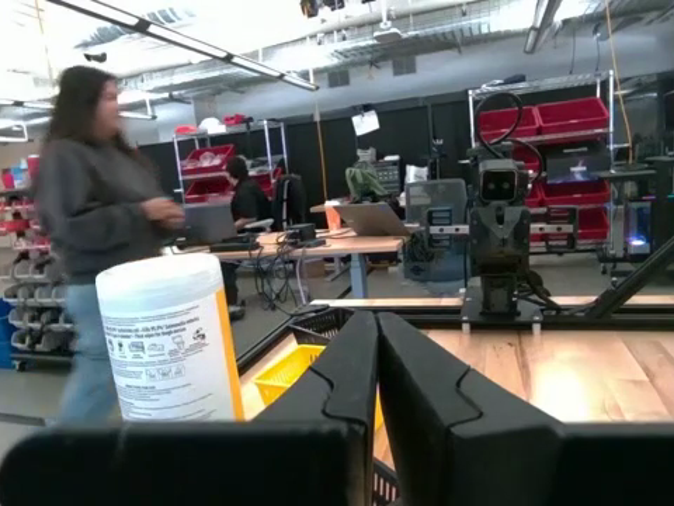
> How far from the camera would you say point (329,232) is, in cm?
I'd estimate 266.4 cm.
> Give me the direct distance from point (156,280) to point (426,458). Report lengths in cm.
I get 33.6 cm.
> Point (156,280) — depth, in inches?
14.3 in from the camera.
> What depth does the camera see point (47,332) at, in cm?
Around 301.1 cm.
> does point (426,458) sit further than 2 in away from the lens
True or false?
true
